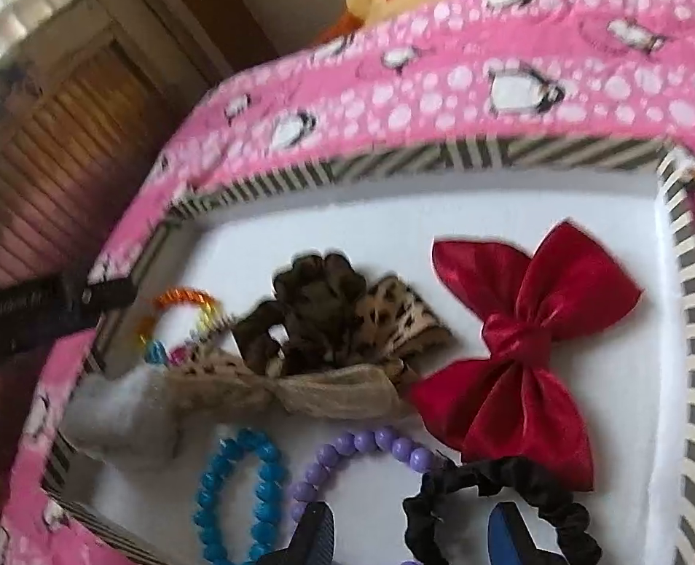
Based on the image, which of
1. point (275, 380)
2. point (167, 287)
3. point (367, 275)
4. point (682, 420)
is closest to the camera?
point (682, 420)

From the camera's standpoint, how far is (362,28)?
51.1 centimetres

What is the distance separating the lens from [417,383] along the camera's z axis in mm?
156

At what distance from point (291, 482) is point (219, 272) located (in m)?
0.166

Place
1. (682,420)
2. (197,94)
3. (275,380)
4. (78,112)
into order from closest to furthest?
(682,420), (275,380), (78,112), (197,94)

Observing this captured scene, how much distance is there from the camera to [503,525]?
9.5cm

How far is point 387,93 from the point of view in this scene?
13.19 inches

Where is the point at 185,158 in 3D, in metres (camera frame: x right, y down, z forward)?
(-0.168, -0.136, 0.439)

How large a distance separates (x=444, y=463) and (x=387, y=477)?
24mm

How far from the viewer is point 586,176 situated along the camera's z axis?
0.644 ft

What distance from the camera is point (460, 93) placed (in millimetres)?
298

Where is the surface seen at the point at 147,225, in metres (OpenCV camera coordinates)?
(-0.189, -0.063, 0.398)

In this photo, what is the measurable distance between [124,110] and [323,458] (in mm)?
632

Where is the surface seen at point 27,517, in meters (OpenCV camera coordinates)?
(-0.278, 0.167, 0.268)

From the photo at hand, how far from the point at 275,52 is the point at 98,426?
2.544ft

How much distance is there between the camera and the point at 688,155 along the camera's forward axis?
0.640 ft

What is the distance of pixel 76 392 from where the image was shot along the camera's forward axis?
0.227 meters

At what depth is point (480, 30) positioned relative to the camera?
1.062ft

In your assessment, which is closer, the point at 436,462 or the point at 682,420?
the point at 682,420

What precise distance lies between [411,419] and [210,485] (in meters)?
0.101

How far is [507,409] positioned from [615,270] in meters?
0.073

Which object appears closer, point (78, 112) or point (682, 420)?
point (682, 420)

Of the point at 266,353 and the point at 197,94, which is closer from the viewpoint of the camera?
the point at 266,353
